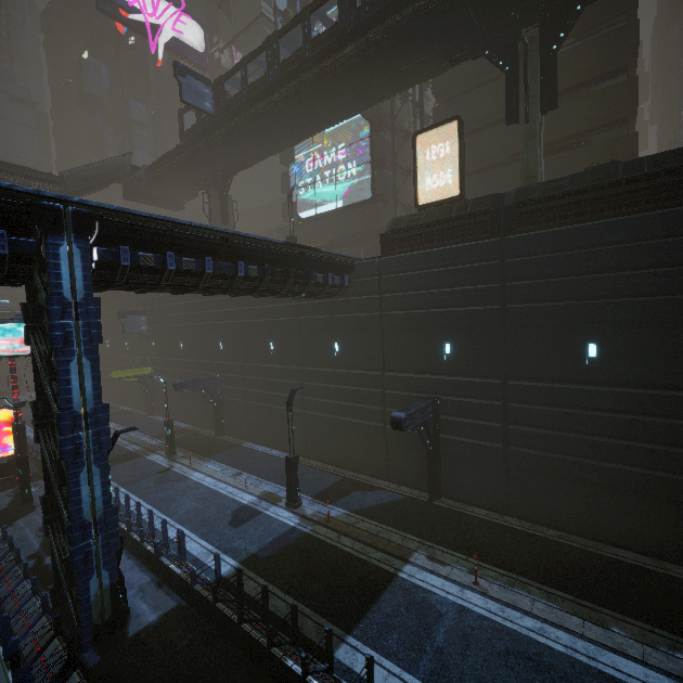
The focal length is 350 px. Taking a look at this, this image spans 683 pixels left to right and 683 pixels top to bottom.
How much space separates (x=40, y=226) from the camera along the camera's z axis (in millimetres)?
8705

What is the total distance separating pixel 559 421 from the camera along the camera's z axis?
44.4 feet

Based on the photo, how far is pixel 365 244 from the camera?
31013mm

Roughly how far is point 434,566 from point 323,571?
389 cm

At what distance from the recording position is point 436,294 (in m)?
16.2

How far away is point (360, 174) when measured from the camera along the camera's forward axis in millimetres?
30502

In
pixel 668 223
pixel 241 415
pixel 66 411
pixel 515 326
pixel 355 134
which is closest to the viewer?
pixel 66 411

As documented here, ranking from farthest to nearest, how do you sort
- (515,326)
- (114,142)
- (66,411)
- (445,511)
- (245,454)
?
(114,142), (245,454), (445,511), (515,326), (66,411)

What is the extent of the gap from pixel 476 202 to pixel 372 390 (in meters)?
10.5

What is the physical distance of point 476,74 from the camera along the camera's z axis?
24484 millimetres

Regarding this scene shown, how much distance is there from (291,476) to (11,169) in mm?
30994

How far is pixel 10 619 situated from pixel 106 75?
8987 cm

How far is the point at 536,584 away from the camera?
11.2 m

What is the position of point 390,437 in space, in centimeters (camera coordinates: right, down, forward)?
(261, 507, 1831)

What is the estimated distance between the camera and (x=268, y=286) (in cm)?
1487

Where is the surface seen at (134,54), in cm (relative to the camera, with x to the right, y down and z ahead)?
(-3808, -5286, 6415)

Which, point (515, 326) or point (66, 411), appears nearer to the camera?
point (66, 411)

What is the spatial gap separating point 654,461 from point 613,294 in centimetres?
590

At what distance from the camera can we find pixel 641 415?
39.9 ft

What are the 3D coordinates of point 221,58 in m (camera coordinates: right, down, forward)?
(-16.74, -39.62, 48.63)

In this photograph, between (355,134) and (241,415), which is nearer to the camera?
(241,415)

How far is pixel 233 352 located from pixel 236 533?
14.6m

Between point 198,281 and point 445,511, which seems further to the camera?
point 445,511
